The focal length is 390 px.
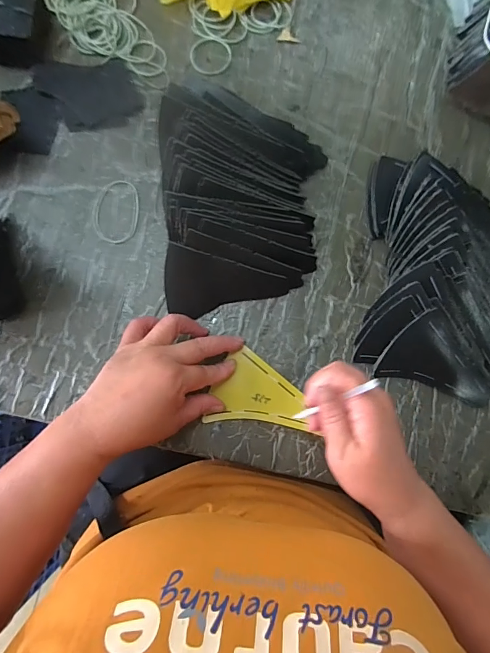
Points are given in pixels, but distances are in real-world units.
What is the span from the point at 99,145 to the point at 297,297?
0.879 ft

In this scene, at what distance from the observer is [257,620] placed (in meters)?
0.203

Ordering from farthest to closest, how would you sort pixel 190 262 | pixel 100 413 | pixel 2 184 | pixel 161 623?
pixel 2 184 > pixel 190 262 > pixel 100 413 > pixel 161 623

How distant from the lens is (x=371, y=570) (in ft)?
0.787

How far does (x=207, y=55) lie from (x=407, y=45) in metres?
0.234

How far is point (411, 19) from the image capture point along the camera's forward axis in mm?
461

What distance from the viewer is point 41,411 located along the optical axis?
38.4 cm

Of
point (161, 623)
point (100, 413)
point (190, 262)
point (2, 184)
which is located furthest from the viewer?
point (2, 184)

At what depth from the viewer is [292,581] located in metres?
0.224

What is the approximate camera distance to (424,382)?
0.392 metres

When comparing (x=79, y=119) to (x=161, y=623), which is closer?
(x=161, y=623)

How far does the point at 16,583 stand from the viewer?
0.294 m

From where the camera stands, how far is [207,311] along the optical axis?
1.326 ft

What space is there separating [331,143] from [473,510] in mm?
426

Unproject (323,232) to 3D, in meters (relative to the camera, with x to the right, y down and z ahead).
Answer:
(0.088, -0.102, 0.423)

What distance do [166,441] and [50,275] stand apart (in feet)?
0.667

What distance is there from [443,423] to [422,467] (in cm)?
5.2

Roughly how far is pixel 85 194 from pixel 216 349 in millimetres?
216

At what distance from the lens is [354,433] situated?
0.275 metres

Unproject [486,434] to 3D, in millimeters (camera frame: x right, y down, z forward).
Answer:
(260, 116, 385)

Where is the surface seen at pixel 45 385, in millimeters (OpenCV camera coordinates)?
(-190, 58, 390)

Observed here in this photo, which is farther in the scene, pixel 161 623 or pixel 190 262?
pixel 190 262
